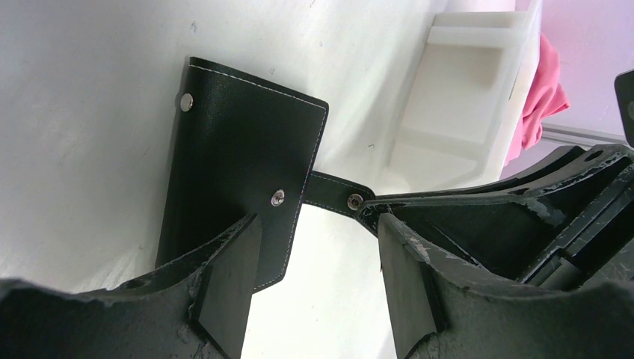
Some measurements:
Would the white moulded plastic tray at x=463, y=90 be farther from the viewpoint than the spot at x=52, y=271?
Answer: Yes
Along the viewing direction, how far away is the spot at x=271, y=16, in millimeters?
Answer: 146 millimeters
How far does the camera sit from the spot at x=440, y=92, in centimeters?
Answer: 27.2 centimeters
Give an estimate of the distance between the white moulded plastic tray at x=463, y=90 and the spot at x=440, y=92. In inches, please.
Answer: 0.7 inches
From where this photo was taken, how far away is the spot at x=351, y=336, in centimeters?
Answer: 34.9 centimeters
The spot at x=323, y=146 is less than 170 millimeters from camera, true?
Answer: No
